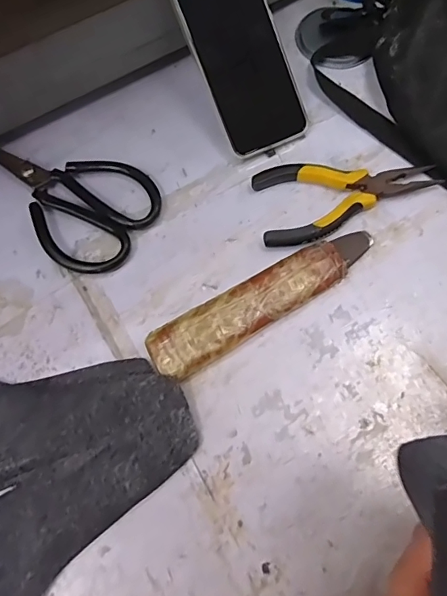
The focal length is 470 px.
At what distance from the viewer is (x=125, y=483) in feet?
1.098

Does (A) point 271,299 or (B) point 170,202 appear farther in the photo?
(B) point 170,202

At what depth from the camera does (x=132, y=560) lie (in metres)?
0.333

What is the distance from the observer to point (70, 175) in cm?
40.8

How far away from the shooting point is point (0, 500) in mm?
342

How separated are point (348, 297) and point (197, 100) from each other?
0.232 metres

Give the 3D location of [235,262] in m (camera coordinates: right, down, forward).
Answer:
(0.010, -0.030, 0.384)

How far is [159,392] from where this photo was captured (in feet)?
1.143

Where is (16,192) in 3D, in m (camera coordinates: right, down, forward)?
(-0.176, -0.092, 0.406)

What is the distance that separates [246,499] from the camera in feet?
1.100

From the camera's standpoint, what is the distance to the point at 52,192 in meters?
0.404

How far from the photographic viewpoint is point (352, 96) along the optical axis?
1.381 feet

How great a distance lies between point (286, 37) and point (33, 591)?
488mm

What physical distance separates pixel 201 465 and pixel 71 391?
105 millimetres

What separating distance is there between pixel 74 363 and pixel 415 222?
0.292m

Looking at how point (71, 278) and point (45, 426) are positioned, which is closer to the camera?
point (45, 426)

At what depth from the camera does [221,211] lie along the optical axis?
39.8 centimetres

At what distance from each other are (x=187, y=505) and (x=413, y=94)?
1.181ft

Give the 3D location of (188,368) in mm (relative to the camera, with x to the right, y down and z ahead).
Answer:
(-24, 48, 350)

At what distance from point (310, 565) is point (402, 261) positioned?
0.222 m

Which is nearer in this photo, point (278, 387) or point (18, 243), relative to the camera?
point (278, 387)
